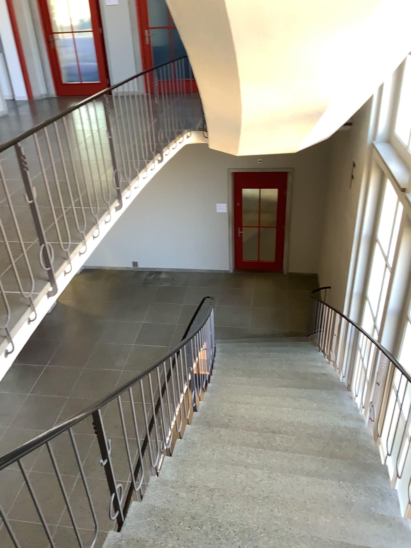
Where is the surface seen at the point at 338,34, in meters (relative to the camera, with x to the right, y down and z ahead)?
(0.78, -1.36, 2.64)

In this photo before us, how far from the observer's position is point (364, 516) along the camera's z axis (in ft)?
9.04

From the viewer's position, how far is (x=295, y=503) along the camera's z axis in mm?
2824

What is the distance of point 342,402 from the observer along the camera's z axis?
481cm

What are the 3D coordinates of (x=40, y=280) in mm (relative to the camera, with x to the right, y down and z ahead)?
(-1025, 77, 2846)

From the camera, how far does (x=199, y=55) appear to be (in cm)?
314

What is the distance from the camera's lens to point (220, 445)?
11.8ft

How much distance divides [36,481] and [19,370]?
1.04 meters

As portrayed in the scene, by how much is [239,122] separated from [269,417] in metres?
2.83

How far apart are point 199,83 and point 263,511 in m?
3.14

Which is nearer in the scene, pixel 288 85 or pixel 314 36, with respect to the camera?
pixel 314 36

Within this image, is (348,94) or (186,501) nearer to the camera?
(186,501)

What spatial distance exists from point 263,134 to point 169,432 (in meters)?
3.14

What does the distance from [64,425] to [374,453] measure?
2730 mm

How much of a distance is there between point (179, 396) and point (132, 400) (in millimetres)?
1139

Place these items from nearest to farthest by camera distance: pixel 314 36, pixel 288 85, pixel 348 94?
pixel 314 36, pixel 288 85, pixel 348 94

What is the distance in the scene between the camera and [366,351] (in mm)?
4352

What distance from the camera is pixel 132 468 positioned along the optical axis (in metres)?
2.68

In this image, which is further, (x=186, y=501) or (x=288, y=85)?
(x=288, y=85)

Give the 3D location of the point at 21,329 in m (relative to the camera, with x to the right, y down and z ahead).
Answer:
(-1.06, 0.36, 2.62)

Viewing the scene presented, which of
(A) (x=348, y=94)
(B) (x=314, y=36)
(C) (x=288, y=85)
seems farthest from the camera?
(A) (x=348, y=94)

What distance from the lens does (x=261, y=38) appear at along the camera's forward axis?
2693 millimetres

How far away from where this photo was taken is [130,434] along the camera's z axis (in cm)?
263
